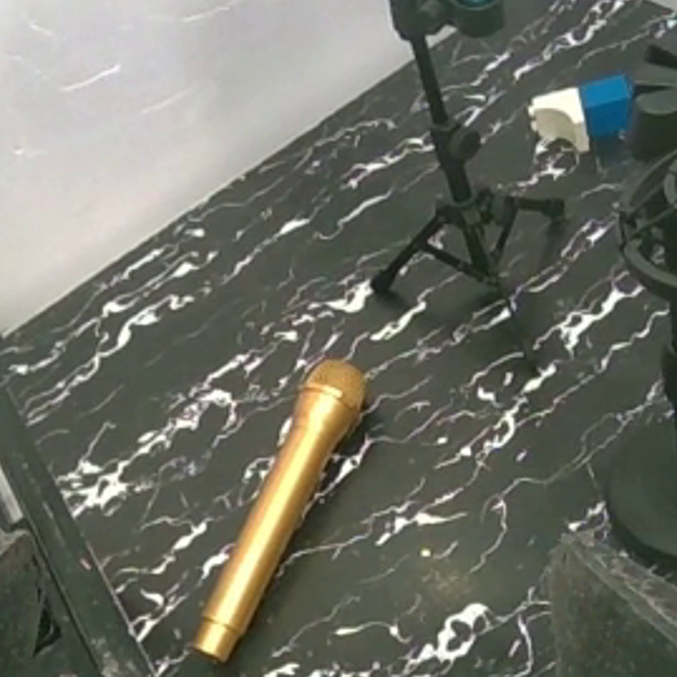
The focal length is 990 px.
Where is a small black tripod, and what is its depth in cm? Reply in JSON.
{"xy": [426, 3], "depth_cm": 55.8}
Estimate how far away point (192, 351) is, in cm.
85.3
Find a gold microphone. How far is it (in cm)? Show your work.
Pixel: (330, 401)
Opposite edges: (217, 660), (348, 363)
Apparent size = sqrt((348 - 217)**2 + (660 - 363)**2) = 325 px
True size ~ 23.1 cm
Distance = focal length * true size / apparent size = 990 * 23.1 / 325 = 70.4 cm
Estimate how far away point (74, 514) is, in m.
0.786
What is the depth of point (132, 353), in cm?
87.7
